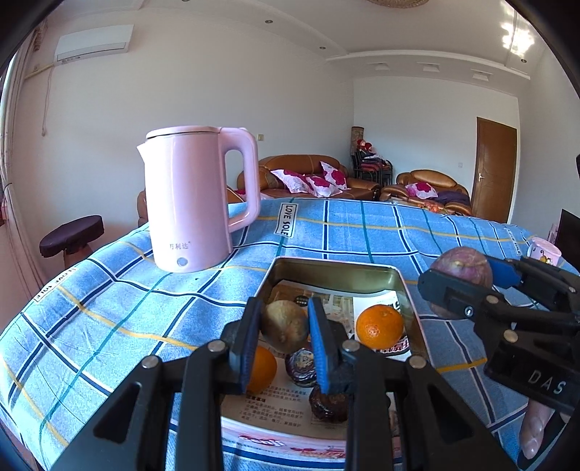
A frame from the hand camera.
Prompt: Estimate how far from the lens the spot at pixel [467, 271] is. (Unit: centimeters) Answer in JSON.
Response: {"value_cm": 9.1}

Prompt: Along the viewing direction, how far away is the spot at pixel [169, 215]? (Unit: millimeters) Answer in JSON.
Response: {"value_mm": 288}

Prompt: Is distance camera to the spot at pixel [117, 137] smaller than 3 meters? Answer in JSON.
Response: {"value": true}

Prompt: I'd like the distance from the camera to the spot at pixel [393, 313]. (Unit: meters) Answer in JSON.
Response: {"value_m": 0.180}

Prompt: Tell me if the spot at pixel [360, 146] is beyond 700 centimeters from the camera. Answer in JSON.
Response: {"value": false}

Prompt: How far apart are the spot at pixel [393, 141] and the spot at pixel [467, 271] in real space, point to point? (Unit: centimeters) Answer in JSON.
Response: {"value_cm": 453.9}

